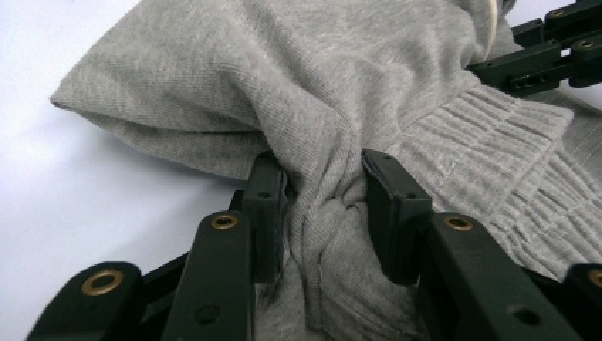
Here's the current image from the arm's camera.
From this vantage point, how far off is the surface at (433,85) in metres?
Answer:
0.115 m
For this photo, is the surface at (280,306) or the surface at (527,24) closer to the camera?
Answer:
The surface at (280,306)
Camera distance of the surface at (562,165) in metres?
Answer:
0.110 m
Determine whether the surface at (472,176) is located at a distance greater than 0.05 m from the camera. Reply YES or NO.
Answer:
YES
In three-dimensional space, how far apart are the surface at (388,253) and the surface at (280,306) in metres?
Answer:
0.032 m
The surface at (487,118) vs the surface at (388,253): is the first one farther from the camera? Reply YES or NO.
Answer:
YES
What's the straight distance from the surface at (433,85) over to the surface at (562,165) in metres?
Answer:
0.054 m
